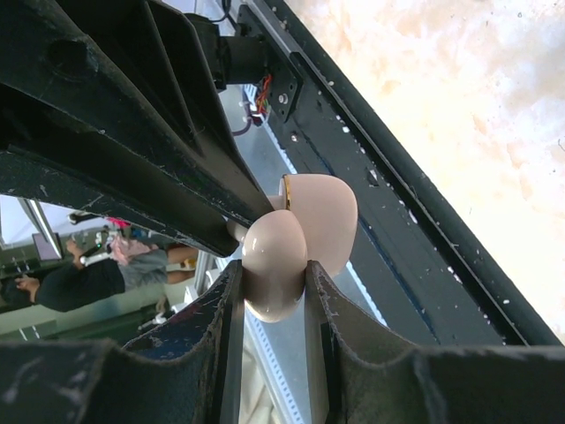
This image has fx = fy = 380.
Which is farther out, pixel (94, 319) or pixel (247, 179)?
pixel (94, 319)
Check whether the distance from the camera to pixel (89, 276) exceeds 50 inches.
Yes
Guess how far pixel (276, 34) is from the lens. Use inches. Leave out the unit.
20.2
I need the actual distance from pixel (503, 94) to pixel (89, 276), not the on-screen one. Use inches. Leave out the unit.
138.1
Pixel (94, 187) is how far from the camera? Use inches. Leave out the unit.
4.2
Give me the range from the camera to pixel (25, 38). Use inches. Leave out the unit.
2.9
